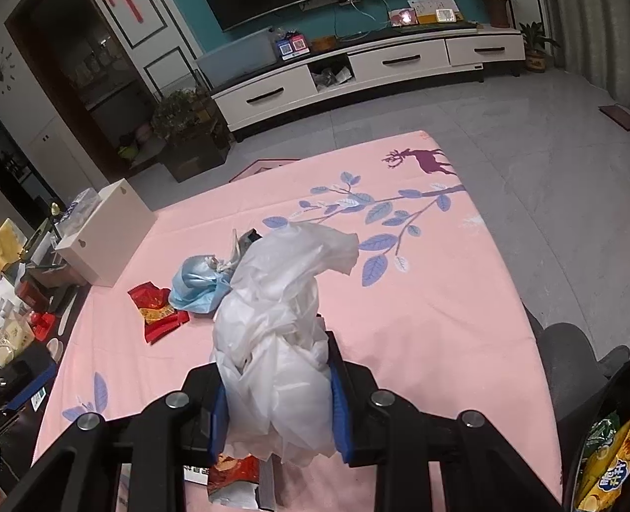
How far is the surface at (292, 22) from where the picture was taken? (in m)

I'd say 1.525 m.

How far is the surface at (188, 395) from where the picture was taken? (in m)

I'd say 0.074 m.

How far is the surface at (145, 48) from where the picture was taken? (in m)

I'd say 1.545 m.

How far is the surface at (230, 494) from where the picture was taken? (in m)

I'd say 0.157 m.

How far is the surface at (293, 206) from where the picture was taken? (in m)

I'd say 0.453 m.

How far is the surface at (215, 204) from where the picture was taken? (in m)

I'd say 0.538 m.

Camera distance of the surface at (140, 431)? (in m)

The depth is 0.056 m.

